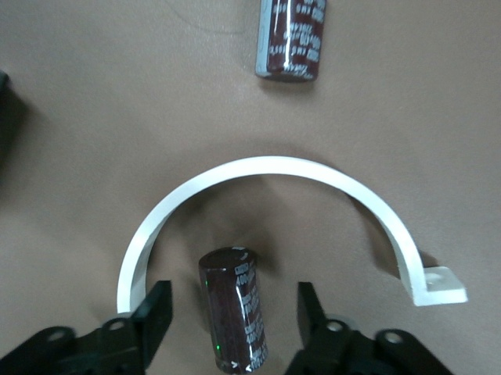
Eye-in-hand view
Which way in the frame, right or left, does the white curved bracket need to be nudged to align with the gripper? Answer in JSON. Answer: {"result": "left"}
To get to the glossy dark-brown cylindrical electrolytic capacitor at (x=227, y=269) in this view, which way must the white curved bracket slide, left or right? Answer in JSON. Answer: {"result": "left"}
